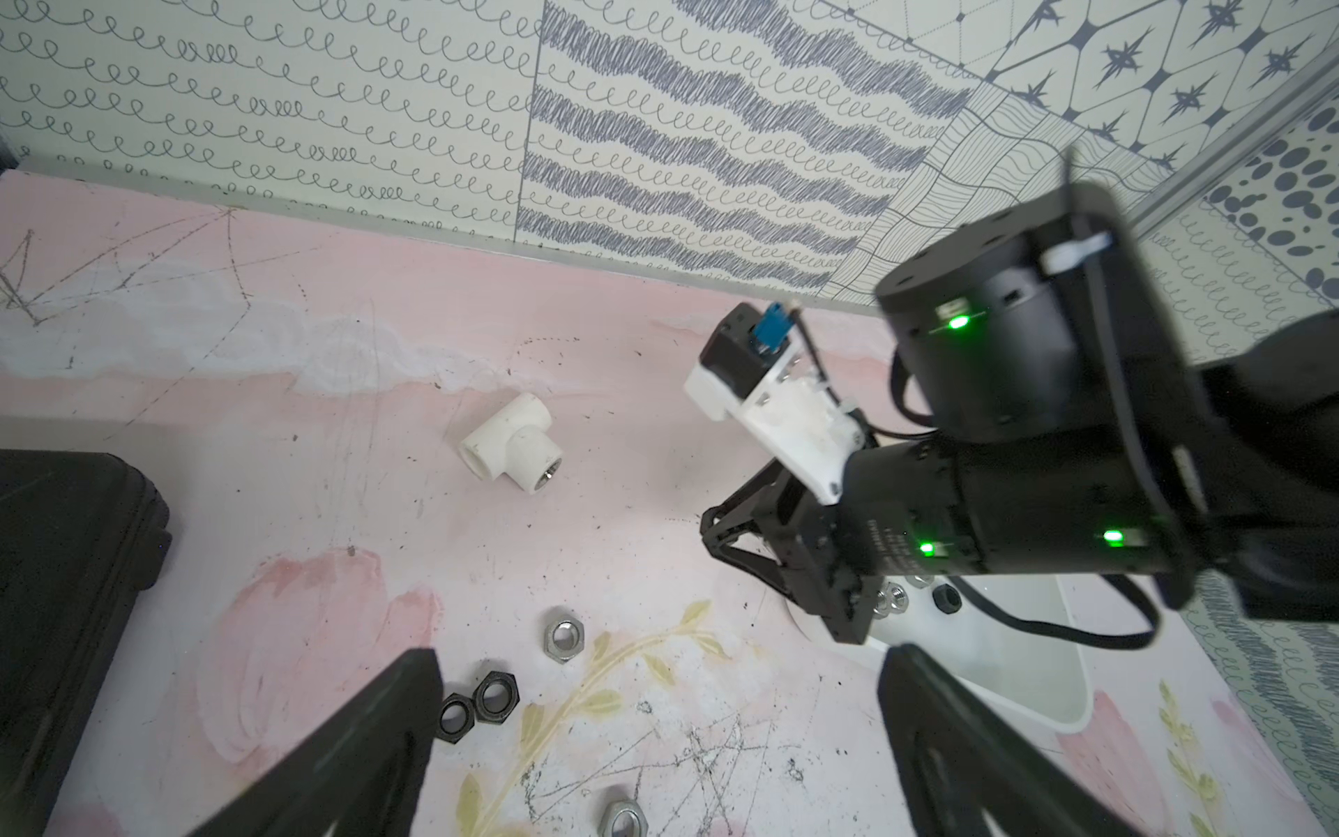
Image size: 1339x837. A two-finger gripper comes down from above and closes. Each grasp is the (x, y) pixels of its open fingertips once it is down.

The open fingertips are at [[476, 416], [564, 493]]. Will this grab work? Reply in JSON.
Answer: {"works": true}

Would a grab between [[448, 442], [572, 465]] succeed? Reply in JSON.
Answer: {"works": true}

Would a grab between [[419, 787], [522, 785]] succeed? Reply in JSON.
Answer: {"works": false, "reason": "misses"}

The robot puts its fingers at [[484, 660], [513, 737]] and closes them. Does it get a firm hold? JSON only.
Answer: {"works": true}

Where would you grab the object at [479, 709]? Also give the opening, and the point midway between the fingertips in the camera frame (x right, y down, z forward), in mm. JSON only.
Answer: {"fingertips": [[474, 658], [489, 755]], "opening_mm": 47, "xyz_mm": [-102, 157, 264]}

